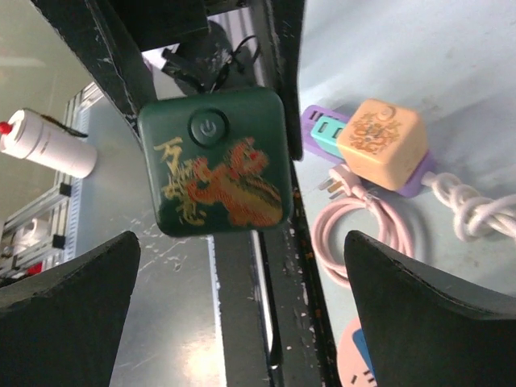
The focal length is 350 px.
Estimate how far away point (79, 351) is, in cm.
9.5
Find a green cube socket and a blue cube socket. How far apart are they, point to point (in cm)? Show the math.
Green cube socket: pixel (214, 135), depth ≈ 12.9 cm
Blue cube socket: pixel (328, 128), depth ≈ 34.6 cm
Offset across the image ≈ 10.5 cm
Depth offset = 34.6 - 12.9 = 21.7 cm
Total distance = √(offset across the image² + depth offset²) = √(10.5² + 21.7²) = 24.1 cm
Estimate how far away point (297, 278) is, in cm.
39.6
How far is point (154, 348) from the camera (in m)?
0.483
